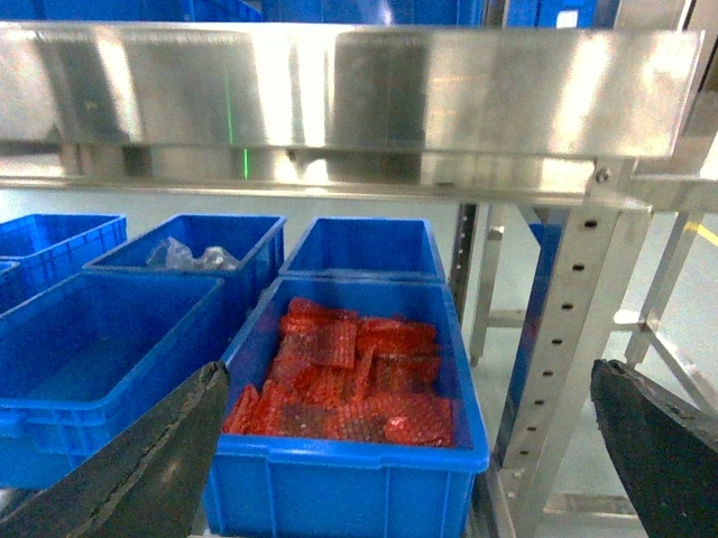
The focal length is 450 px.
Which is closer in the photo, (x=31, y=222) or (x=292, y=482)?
(x=292, y=482)

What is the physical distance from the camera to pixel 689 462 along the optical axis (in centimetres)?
7.4

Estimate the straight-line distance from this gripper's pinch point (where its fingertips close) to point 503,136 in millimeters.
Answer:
226

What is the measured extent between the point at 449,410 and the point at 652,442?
0.615 meters

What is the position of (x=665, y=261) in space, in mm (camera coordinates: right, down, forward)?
(788, -47, 1171)

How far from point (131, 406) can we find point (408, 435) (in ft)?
1.215

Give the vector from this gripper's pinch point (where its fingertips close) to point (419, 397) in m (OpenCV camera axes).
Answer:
(0.071, 0.151, 0.564)

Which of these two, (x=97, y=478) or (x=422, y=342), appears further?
(x=422, y=342)

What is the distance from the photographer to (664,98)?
0.268m

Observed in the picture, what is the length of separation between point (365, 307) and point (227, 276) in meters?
0.295

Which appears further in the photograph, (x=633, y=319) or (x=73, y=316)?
(x=633, y=319)

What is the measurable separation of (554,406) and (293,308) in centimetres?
50.4

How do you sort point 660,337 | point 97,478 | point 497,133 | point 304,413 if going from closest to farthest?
point 97,478, point 497,133, point 304,413, point 660,337

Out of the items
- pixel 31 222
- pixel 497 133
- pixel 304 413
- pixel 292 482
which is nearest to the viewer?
pixel 497 133

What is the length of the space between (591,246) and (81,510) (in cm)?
49.1

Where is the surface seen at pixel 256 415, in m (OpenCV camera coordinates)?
(-0.147, 0.184, 0.610)

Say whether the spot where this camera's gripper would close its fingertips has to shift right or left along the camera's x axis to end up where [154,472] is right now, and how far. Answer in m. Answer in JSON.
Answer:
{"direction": "left", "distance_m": 0.042}

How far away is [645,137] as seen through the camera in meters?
0.277

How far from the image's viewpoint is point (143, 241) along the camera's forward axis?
3.822 ft

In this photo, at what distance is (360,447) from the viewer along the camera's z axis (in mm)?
482

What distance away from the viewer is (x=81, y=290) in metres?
0.937

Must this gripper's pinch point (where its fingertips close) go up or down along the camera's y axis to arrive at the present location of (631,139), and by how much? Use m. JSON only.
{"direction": "up", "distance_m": 0.111}

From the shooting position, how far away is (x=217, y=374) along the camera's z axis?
0.092 meters

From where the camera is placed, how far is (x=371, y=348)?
798 millimetres

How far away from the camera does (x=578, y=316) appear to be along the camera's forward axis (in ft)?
1.671

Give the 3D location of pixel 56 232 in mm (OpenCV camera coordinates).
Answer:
(-980, -151, 1429)

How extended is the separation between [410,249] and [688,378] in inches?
30.35
